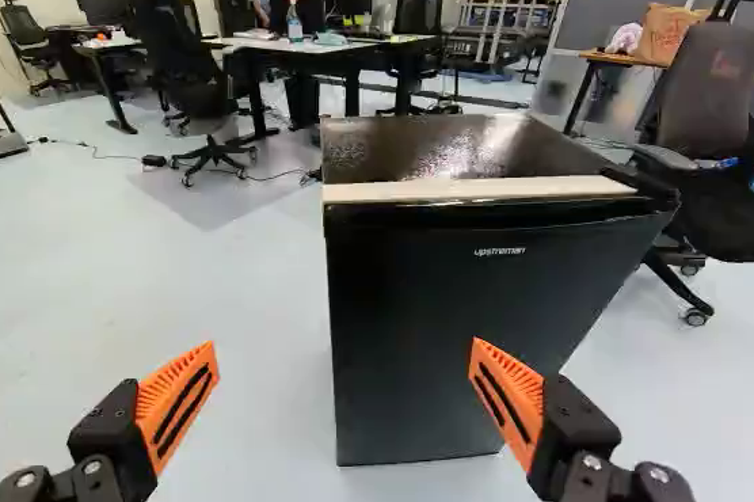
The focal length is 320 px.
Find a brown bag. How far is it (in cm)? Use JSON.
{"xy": [669, 34], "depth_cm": 192.6}
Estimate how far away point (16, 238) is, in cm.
179.4
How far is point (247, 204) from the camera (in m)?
2.042
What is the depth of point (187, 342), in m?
1.217
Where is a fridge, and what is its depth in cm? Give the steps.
Location: (440, 333)
Edges: (329, 292), (629, 276)
Size in the image = √((629 - 329)² + (292 - 276)²) = 300 px
Physical size ≈ 46.2 cm
Distance = focal length × physical size / size in the image = 320 × 46.2 / 300 = 49.3 cm
